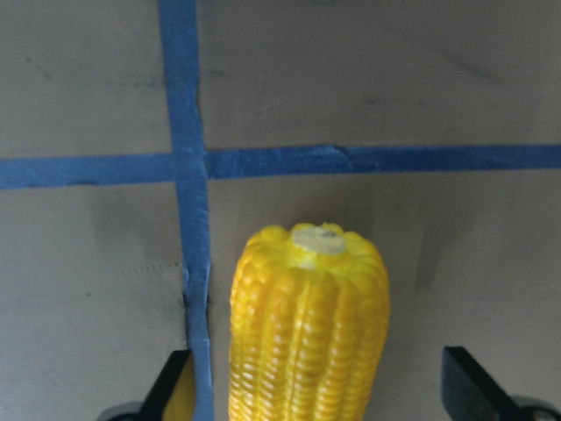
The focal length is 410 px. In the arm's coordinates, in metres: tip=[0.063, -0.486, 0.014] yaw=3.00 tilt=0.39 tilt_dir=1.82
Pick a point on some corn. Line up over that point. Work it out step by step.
Corn: at (310, 297)
Going straight down, the gripper lands at: (305, 329)
Error right in the image ≈ -0.007 m
Error up in the image ≈ 0.051 m
Image right, in the arm's axes = (cos(yaw), sin(yaw)) = (cos(3.00), sin(3.00)) = (-0.990, 0.141)
Image up, in the arm's axes = (-sin(yaw), cos(yaw)) = (-0.141, -0.990)
Move = error right * image right + error up * image up = -0.007 * (-0.990, 0.141) + 0.051 * (-0.141, -0.990) = (0.000, -0.051) m
Goal = tip + move = (0.063, -0.486) + (0.000, -0.051) = (0.063, -0.537) m
Distance to move = sqrt(0.000^2 + (-0.051)^2) = 0.051 m
Lined up before the move (within 0.02 m)? 0.051 >= 0.02, so no
